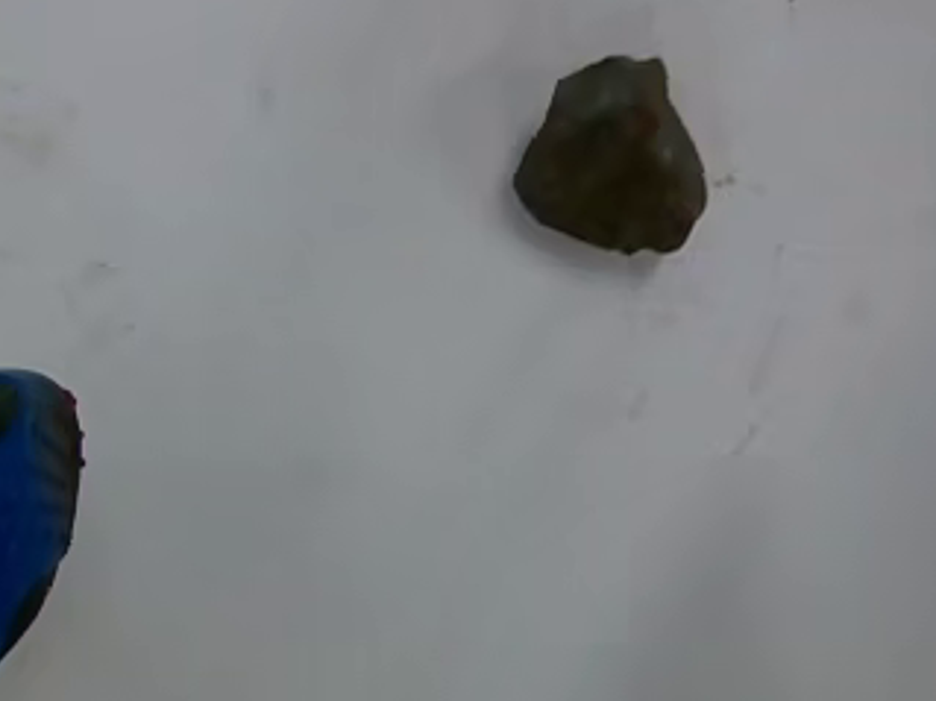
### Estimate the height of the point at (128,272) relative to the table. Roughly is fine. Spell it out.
Zero centimetres.

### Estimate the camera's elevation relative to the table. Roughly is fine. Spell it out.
Seventeen centimetres.

